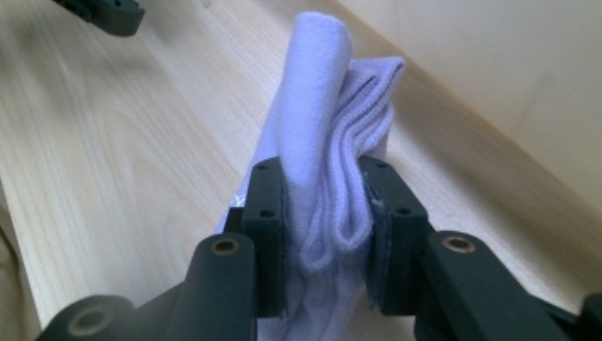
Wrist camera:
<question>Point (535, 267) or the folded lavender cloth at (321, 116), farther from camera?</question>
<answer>That would be point (535, 267).</answer>
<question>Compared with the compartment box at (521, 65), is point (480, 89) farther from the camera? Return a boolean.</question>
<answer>true</answer>
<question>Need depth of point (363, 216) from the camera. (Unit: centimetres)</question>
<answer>That's 8.4 centimetres.</answer>
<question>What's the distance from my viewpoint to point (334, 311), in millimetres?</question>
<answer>Its depth is about 90 millimetres.</answer>
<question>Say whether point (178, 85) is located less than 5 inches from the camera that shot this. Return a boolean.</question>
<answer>false</answer>
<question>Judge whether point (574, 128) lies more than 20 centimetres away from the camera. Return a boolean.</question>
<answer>false</answer>
